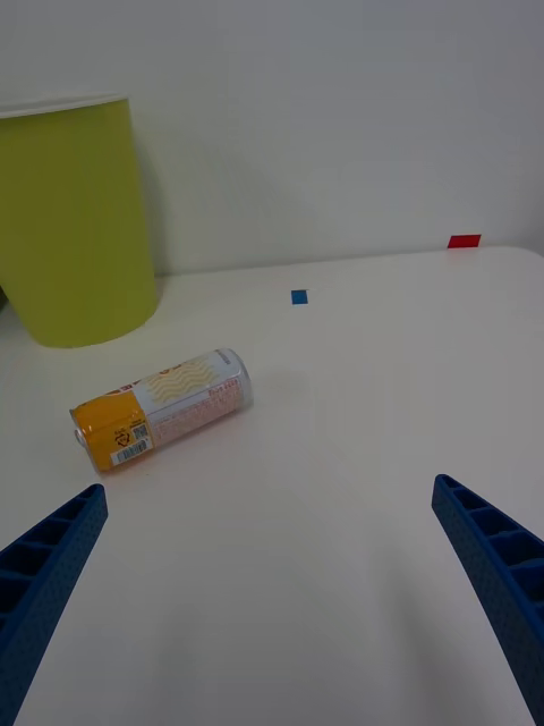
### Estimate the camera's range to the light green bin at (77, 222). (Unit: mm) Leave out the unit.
411

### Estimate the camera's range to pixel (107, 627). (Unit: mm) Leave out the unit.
243

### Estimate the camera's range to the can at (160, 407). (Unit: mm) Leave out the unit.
327

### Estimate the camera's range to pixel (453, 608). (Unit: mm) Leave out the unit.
236

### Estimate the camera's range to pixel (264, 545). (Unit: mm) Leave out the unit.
277

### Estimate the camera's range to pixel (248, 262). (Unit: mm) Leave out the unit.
632

